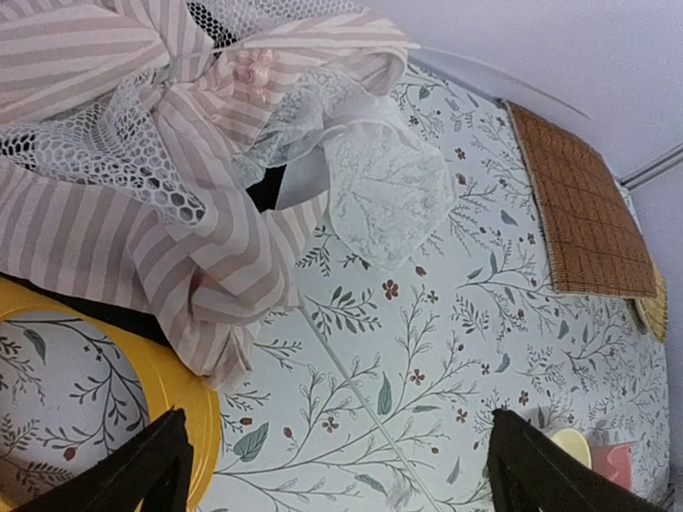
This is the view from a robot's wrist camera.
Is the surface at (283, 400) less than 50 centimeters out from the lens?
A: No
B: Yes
B: Yes
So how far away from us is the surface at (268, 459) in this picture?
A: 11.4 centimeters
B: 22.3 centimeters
B: 22.3 centimeters
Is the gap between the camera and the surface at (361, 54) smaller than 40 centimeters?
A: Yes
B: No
A: Yes
